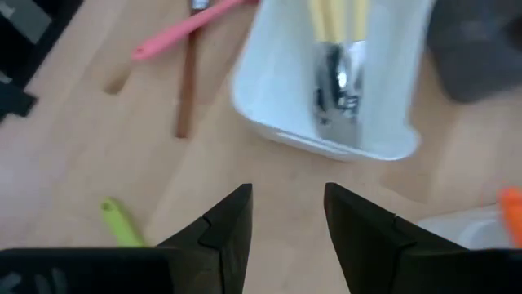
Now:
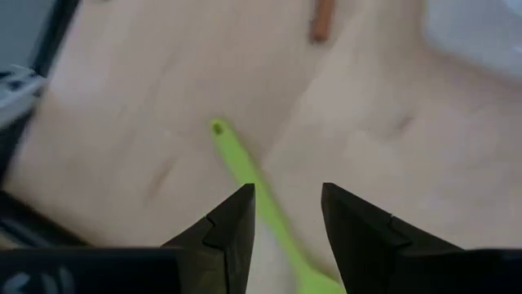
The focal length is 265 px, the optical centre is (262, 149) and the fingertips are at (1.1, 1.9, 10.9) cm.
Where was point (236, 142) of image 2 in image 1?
[120, 216]
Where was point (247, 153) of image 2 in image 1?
[131, 225]
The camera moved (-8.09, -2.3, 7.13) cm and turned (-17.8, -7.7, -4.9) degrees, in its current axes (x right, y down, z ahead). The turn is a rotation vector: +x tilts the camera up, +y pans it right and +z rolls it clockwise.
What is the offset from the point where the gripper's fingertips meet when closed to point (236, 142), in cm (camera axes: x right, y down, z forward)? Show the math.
In image 1: (120, 216)
Lens distortion: small
Without the rotation = (120, 216) rotated by (17.8, 7.7, 4.9) degrees = (164, 121)
Disparity in x = 164 - 236 = -72 px
Pixels from centre = 164 - 262 = -98 px
Depth = (focal length * move right - pixels from centre * move ahead) / disparity = (265 * (-8.09) - (-98) * 7.13) / (-72) = (-2143.85 - (-698.74)) / (-72) = -1445.11 / (-72) = 20.1 cm
Right of the camera = (x - centre x) * depth / focal length = (236 - 262) * 20.1 / 265 = -2.0 cm
Down from the camera = (y - centre y) * depth / focal length = (142 - 149) * 20.1 / 265 = -0.5 cm
From the fingertips = (right, down, depth) - fingertips = (-2.0, -0.5, 20.1) - (1.1, 1.9, 10.9) = (-3.1, -2.4, 9.2) cm
Between the fingers? no
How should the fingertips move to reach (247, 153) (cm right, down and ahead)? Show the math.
In image 1: (131, 225)
Lens distortion: small
Without the rotation = (131, 225) rotated by (17.8, 7.7, 4.9) degrees = (174, 130)
Disparity in x = 174 - 247 = -73 px
Pixels from centre = 174 - 262 = -88 px
Depth = (focal length * move right - pixels from centre * move ahead) / disparity = (265 * (-8.09) - (-88) * 7.13) / (-73) = (-2143.85 - (-627.44)) / (-73) = -1516.41 / (-73) = 20.8 cm
Right of the camera = (x - centre x) * depth / focal length = (247 - 262) * 20.8 / 265 = -1.2 cm
Down from the camera = (y - centre y) * depth / focal length = (153 - 149) * 20.8 / 265 = 0.3 cm
From the fingertips = (right, down, depth) - fingertips = (-1.2, 0.3, 20.8) - (1.1, 1.9, 10.9) = (-2.3, -1.6, 9.9) cm
Between the fingers? no
